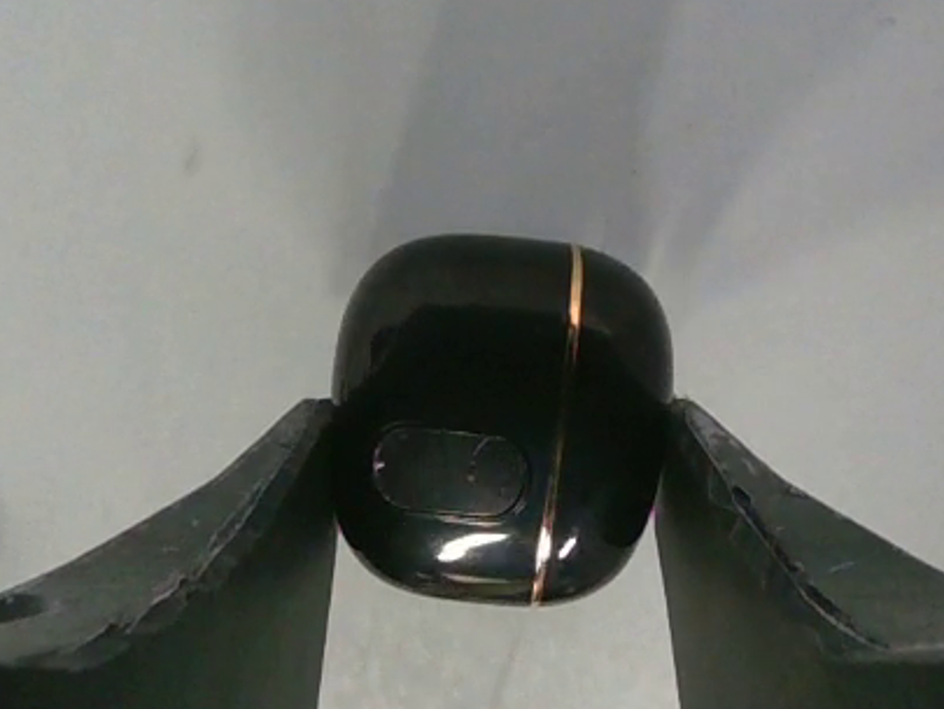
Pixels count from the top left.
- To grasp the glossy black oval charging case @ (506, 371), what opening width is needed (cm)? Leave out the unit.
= 4.2
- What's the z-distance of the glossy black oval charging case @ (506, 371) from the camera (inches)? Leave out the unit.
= 4.8
